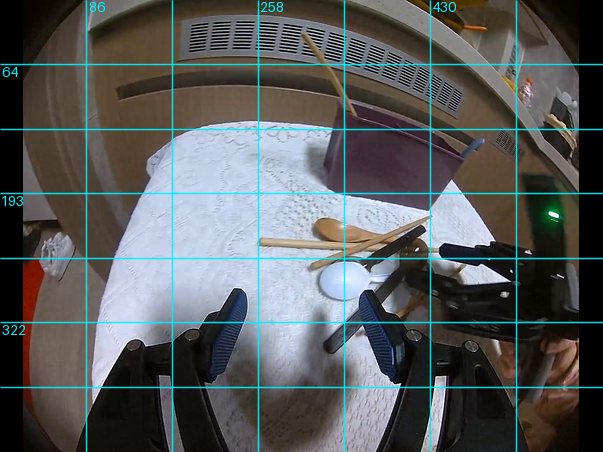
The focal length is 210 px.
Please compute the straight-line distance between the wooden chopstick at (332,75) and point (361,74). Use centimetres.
19.3 centimeters.

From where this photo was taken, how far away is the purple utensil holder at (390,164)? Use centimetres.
23.4 centimeters.

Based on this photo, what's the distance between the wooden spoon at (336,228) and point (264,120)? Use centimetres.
26.1 centimeters.

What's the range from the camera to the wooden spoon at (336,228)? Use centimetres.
21.8 centimeters.

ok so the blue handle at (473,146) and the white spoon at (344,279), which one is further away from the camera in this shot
The blue handle.

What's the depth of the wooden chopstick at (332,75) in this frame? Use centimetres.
16.6 centimeters.

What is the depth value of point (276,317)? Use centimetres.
15.5 centimeters.

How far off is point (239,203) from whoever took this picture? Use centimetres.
22.6 centimeters.

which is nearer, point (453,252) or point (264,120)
Point (453,252).

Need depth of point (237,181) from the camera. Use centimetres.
24.9 centimeters.

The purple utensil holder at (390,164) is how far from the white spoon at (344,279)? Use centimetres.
15.6 centimeters.

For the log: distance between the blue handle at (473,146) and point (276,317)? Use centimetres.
32.2 centimeters.

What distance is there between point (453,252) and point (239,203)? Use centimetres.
24.2 centimeters.

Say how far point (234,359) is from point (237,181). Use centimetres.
19.8 centimeters.

